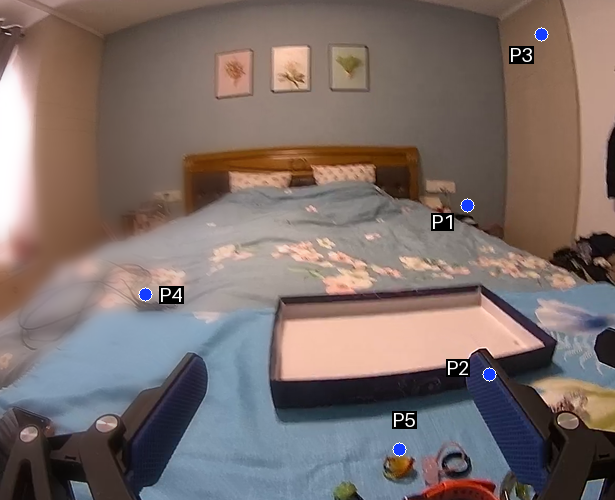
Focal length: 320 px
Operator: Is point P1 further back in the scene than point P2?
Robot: Yes.
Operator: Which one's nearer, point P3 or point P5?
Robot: Point P5.
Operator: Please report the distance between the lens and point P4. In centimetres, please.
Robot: About 78.8 cm.
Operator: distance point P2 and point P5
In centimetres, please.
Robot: About 15.9 cm.
